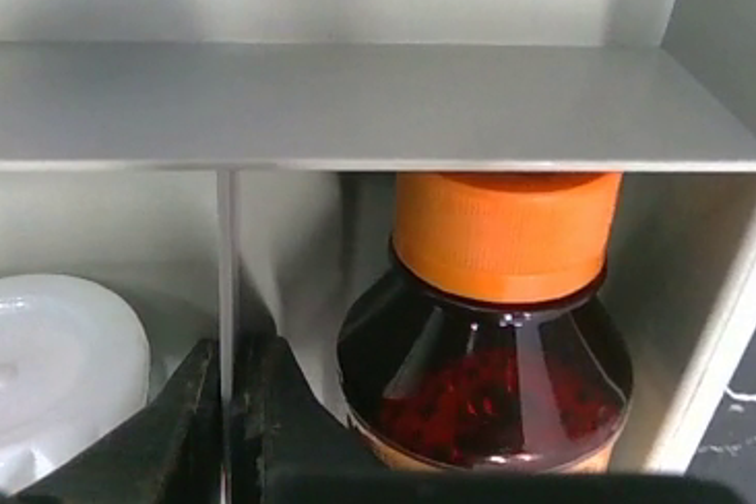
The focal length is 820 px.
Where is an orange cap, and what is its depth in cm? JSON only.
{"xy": [486, 236], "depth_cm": 10.0}
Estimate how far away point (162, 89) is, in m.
0.112
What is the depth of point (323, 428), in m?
0.095
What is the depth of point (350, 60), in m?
0.119
